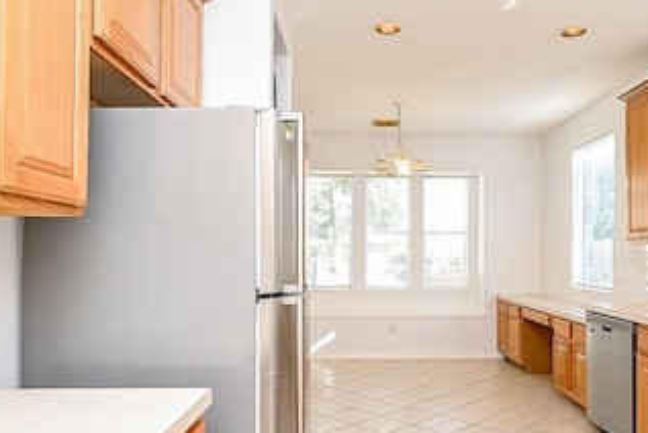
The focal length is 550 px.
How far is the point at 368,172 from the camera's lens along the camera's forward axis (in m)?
6.36

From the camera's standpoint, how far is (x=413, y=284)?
6.32 m

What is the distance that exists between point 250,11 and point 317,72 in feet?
6.03

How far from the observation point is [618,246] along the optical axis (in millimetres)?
4342

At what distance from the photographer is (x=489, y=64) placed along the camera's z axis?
3.96 meters

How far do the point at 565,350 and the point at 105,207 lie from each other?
375 centimetres

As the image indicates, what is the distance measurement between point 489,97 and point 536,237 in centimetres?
218

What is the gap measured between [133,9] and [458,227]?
527 centimetres

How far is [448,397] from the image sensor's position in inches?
177

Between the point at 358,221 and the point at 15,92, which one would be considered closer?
the point at 15,92

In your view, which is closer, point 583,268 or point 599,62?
point 599,62

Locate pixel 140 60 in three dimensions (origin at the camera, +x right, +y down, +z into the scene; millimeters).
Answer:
(-523, -447, 1668)

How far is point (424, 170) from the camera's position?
5.79m

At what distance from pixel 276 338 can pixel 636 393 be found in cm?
248

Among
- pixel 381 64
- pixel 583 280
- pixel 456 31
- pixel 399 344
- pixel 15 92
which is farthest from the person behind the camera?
pixel 399 344

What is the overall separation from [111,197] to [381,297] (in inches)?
198

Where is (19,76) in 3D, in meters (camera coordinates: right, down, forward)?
(-0.57, -0.26, 1.11)

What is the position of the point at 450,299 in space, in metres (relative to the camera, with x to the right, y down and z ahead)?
(1.53, 1.00, 6.31)

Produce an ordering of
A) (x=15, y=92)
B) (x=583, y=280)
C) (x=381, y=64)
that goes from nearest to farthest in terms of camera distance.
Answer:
1. (x=15, y=92)
2. (x=381, y=64)
3. (x=583, y=280)

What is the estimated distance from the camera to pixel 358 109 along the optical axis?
17.3ft

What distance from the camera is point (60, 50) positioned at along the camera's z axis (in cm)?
128

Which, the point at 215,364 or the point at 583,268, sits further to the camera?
the point at 583,268

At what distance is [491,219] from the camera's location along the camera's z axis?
20.3ft
